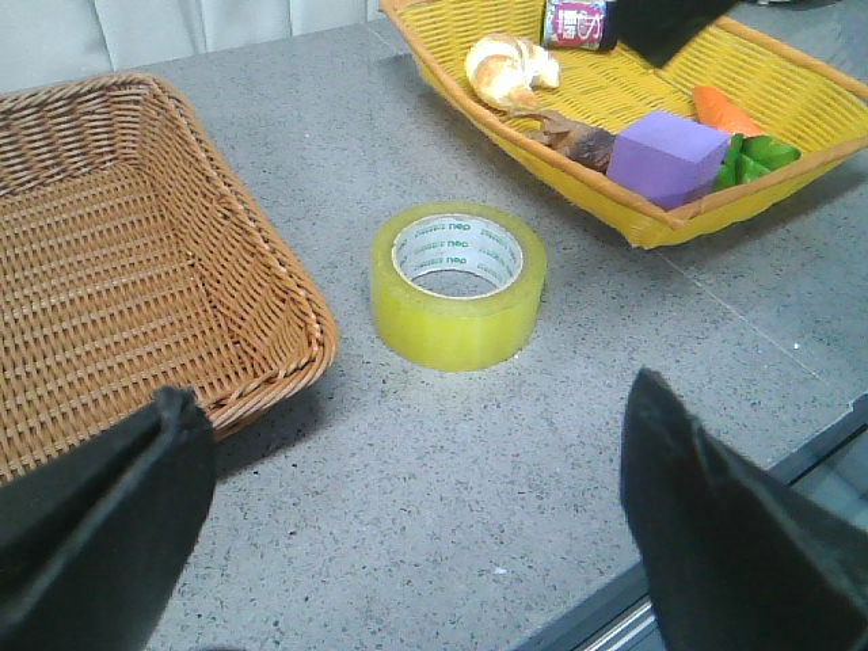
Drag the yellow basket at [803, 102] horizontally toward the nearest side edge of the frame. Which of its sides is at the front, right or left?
Right.
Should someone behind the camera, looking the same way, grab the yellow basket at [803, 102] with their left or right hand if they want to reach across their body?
Left.
